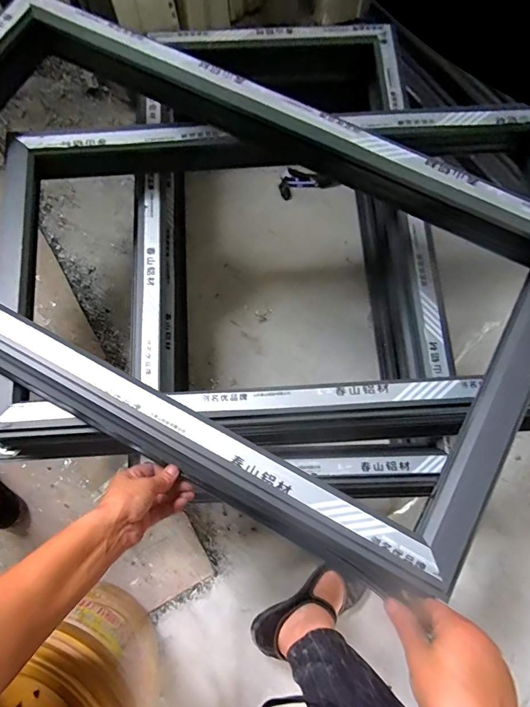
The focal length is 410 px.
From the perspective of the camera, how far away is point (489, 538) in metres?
0.823

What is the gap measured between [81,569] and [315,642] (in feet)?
1.315

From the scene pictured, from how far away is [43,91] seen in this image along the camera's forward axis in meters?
1.075

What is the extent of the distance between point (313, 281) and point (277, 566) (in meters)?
0.625

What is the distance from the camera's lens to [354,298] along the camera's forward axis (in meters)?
0.988

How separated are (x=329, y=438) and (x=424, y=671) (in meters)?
0.320

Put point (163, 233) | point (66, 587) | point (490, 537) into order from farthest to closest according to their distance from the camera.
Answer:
point (490, 537) → point (163, 233) → point (66, 587)

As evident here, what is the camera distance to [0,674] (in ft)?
0.866

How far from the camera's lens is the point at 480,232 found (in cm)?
65.1

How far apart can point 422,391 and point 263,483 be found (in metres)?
0.265

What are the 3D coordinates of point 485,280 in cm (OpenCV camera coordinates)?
(45.7, -13.8, 97.2)

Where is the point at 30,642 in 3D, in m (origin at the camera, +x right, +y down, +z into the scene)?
(-0.196, 0.242, 0.289)

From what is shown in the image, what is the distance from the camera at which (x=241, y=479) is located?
1.426ft

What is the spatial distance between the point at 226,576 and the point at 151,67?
0.845 metres

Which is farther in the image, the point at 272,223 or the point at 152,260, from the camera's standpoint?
the point at 272,223

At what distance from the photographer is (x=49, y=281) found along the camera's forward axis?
90.5cm

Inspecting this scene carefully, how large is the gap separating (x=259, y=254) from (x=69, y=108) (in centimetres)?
60.6

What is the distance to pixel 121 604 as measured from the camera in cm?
64.2

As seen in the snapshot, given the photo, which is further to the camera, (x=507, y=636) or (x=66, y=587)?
(x=507, y=636)

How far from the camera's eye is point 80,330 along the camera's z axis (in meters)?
0.878

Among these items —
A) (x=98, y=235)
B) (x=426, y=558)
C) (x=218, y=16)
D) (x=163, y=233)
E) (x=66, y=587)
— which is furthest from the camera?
(x=218, y=16)

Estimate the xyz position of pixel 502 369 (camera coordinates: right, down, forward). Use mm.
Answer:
(265, 26, 508)
